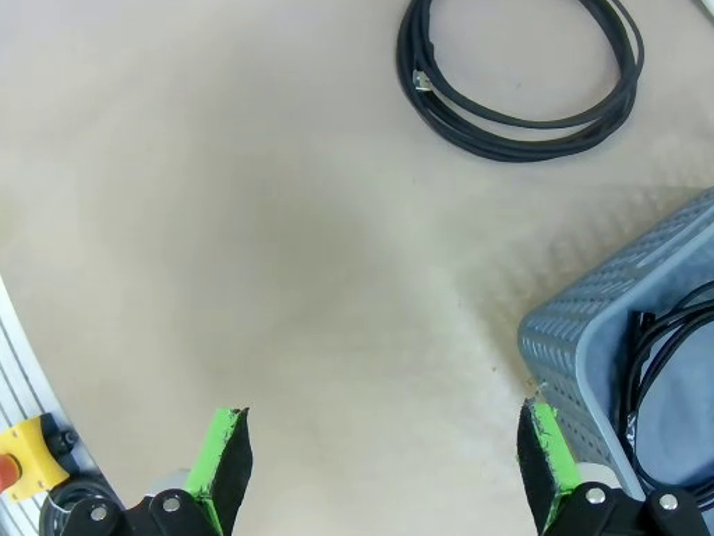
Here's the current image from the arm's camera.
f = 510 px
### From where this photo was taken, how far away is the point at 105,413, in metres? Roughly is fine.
About 0.31 metres.

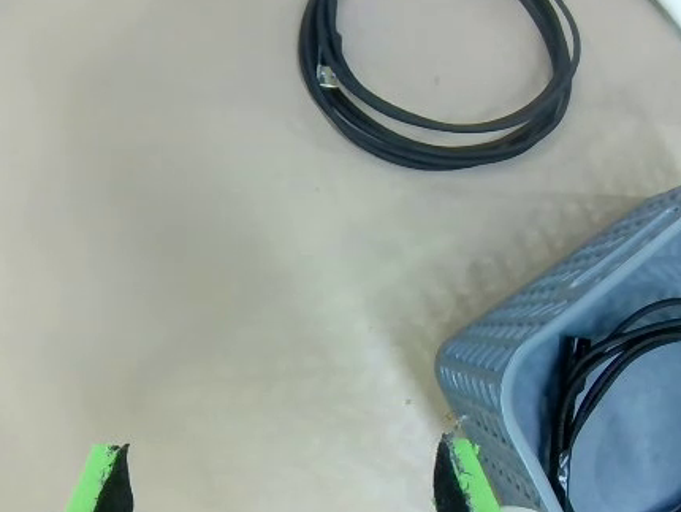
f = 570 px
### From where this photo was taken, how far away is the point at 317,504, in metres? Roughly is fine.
About 0.30 metres.

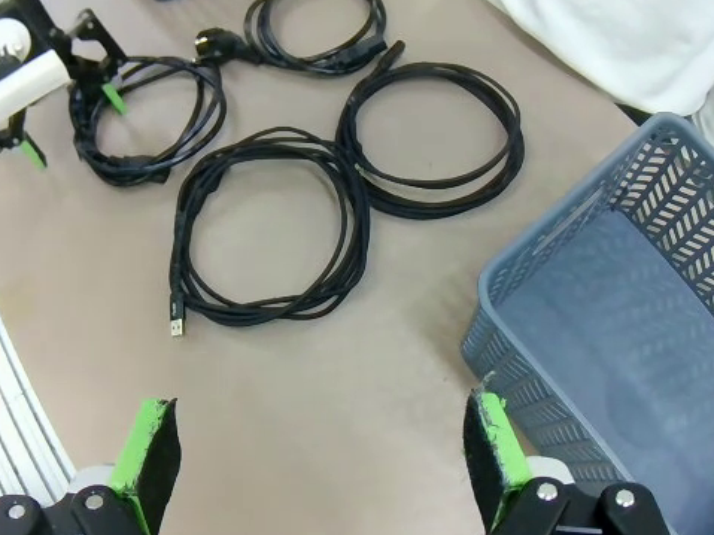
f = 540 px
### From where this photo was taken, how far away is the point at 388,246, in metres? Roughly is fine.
About 0.44 metres.

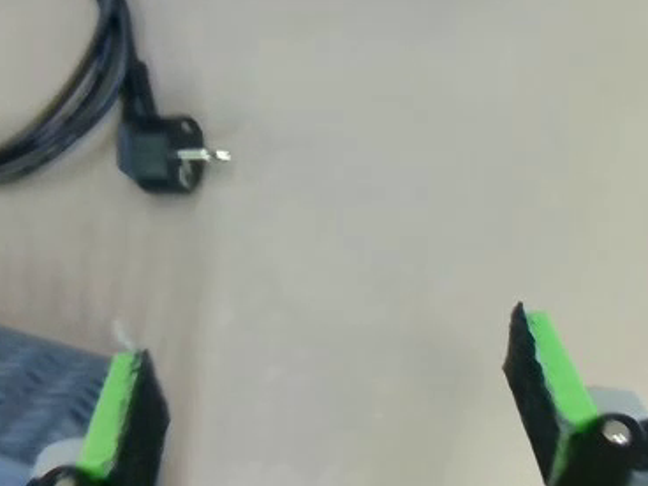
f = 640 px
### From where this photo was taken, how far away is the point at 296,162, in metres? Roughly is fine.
About 0.31 metres.

